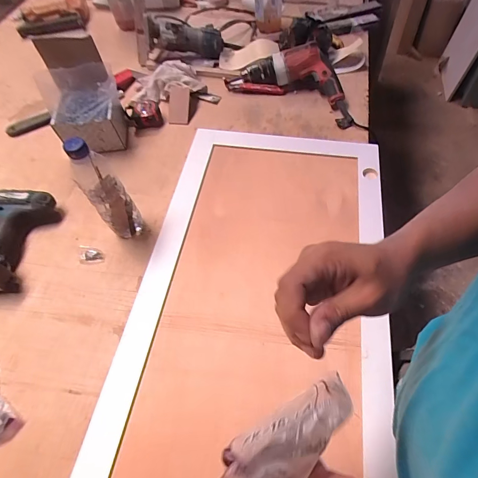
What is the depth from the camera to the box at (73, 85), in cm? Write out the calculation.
Edges: (65, 33), (100, 153)
Real size across the line of sight ≈ 28.6 cm
Size in the image = √((100 − 65)² + (153 − 33)²) = 125 px
Focal length ≈ 330 px
Distance from the camera = focal length × real size / size in the image = 330 × 28.6 / 125 = 75.5 cm
